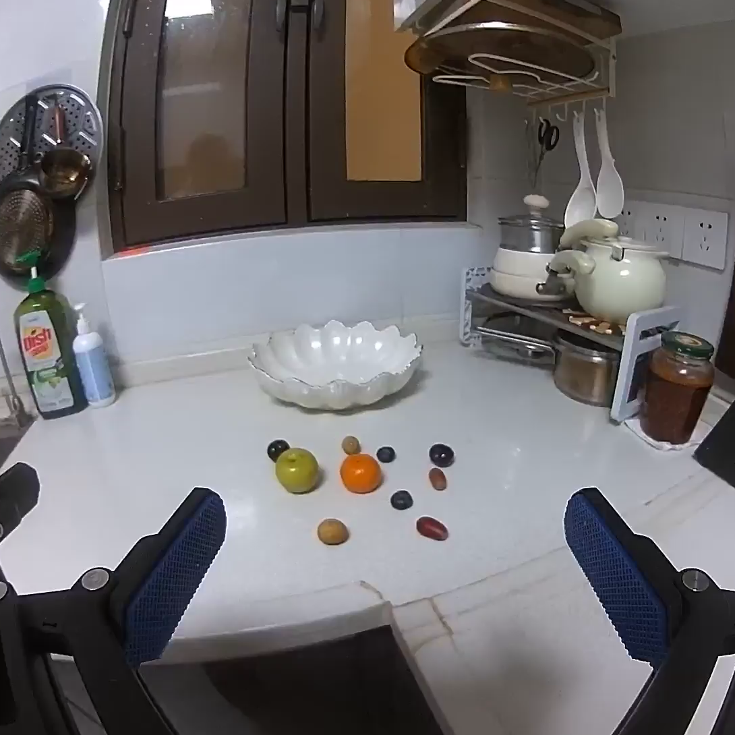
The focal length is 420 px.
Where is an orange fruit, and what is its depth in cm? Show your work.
Location: (361, 473)
Edge pixels: (340, 473), (381, 473)
Size in the image = 381 - 340 = 41 px
Real size: about 4.6 cm
Depth = focal length * real size / size in the image = 420 * 4.6 / 41 = 47.1 cm
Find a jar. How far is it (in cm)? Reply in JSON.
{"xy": [679, 369], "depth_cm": 46.7}
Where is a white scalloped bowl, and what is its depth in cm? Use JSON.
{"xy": [338, 367], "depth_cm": 76.4}
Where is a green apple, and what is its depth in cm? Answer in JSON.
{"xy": [297, 467], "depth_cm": 42.8}
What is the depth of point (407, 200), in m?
0.855
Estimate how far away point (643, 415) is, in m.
0.540
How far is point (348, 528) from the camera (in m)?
0.392
